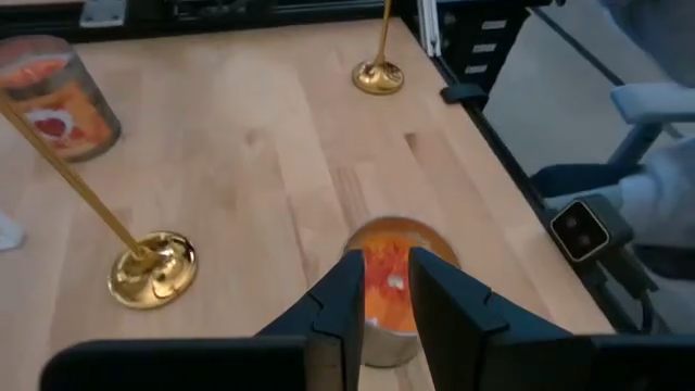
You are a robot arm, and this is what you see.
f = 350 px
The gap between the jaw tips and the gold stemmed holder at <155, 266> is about 0.23 m.
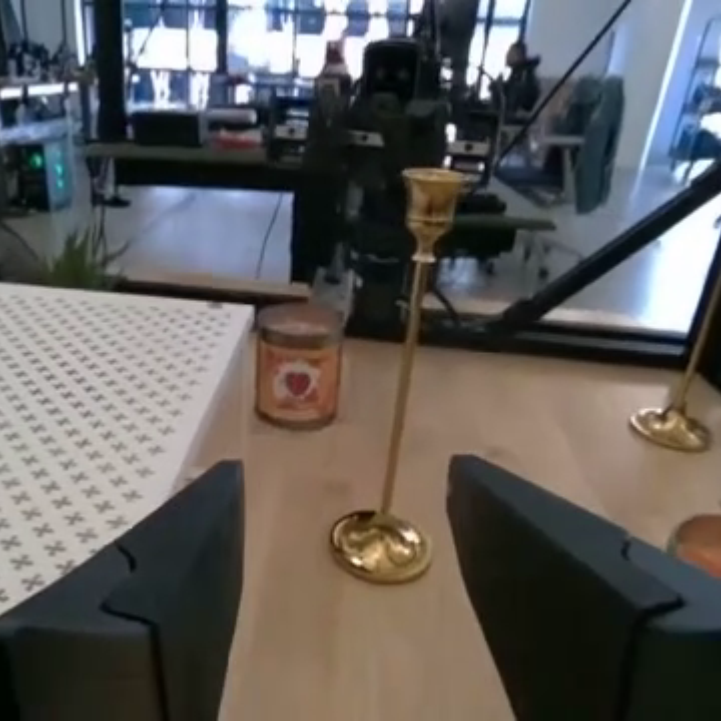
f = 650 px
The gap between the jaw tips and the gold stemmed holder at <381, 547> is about 0.32 m.
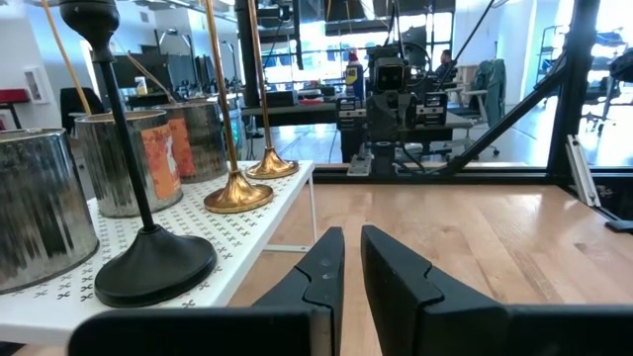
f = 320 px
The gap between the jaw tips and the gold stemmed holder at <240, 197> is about 0.20 m.
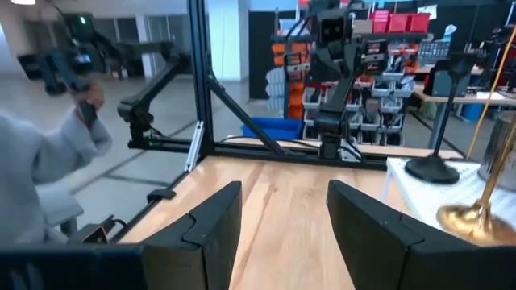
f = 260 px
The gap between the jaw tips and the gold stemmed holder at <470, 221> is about 0.26 m.
